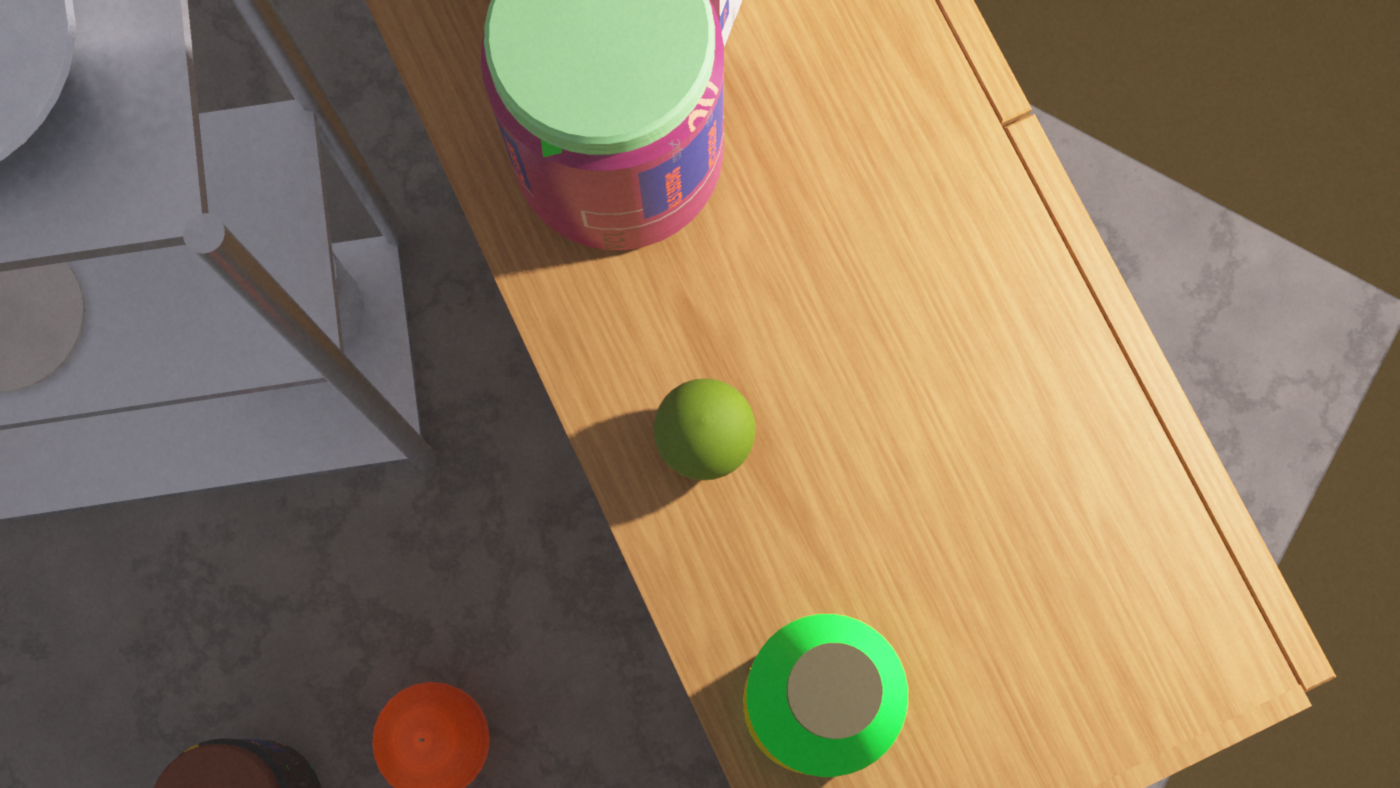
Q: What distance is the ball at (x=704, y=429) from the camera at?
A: That's 27.1 inches.
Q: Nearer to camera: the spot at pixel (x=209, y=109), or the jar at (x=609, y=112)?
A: The jar at (x=609, y=112) is nearer.
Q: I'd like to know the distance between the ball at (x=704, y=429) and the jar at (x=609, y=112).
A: Roughly 5.2 inches.
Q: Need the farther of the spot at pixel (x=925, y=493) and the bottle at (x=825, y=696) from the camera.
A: The spot at pixel (x=925, y=493) is further.
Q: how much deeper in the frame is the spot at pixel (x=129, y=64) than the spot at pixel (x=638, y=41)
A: 4.9 inches.
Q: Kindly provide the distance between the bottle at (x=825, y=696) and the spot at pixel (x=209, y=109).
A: They're about 36.3 inches apart.
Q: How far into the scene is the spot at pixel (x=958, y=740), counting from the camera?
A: Estimated at 27.7 inches.
